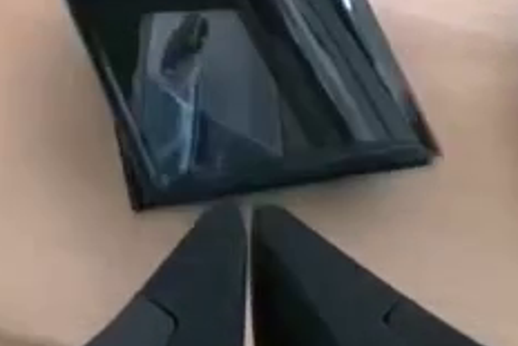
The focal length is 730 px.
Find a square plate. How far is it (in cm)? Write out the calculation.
Position in the image: (231, 63)
Edge pixels: (97, 69), (374, 22)
Span in the image = sqrt((374 - 97)**2 + (69 - 22)**2) = 281 px
Actual span ~ 6.4 cm
Distance from the camera = focal length * actual span / span in the image = 730 * 6.4 / 281 = 16.6 cm
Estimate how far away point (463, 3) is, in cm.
19.5
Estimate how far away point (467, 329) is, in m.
0.15
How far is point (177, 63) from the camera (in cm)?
15.7
